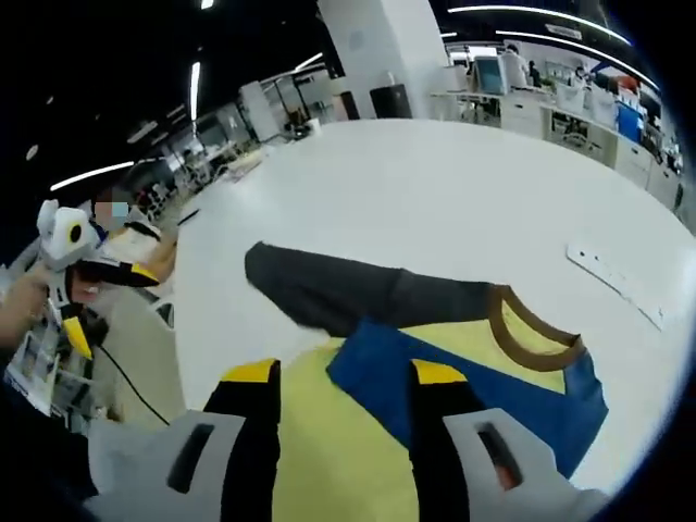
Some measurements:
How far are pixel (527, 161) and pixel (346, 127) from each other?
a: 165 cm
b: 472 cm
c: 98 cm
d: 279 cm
c
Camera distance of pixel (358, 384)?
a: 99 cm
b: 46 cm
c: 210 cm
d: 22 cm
d
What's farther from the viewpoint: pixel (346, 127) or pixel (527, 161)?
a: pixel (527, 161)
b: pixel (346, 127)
b
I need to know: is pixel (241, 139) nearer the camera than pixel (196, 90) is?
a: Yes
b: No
b
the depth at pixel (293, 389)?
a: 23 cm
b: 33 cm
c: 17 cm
a
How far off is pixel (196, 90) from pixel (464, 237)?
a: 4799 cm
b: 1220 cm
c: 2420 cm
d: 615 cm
d
